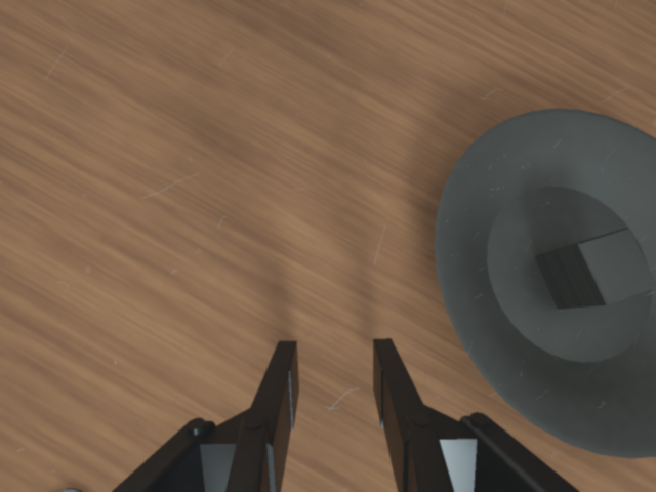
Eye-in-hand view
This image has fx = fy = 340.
Prompt: Checking: how far is the plate at pixel column 506, row 292 from my camera right now?
a) 166 millimeters
b) 273 millimeters
c) 449 millimeters
d) 739 millimeters
Response: a

Prompt: Of the surface at column 455, row 126 and the surface at column 236, row 228, which lies nearer to the camera?
a) the surface at column 236, row 228
b) the surface at column 455, row 126
Response: a

Prompt: For the surface at column 421, row 345 and the surface at column 554, row 56, which is farther from the camera?
a) the surface at column 421, row 345
b) the surface at column 554, row 56
Response: b

Prompt: The surface at column 442, row 231: less than 80 millimeters from camera?
a) No
b) Yes
Response: a

Prompt: How far into the scene is the surface at column 169, row 188, counting from the camera?
a) 233 millimeters
b) 163 millimeters
c) 114 millimeters
Response: b

